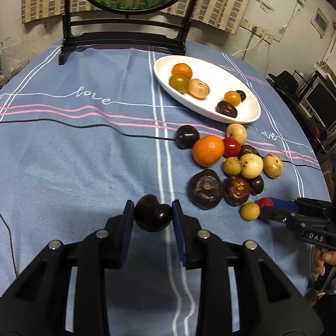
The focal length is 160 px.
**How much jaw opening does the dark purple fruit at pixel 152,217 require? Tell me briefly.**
1.2 inches, roughly.

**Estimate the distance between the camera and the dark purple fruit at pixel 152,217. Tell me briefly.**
4.5 inches, roughly.

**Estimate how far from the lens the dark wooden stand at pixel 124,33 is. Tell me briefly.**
I'd estimate 13.4 inches.

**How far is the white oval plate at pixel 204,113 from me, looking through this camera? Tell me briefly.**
About 9.6 inches from the camera.

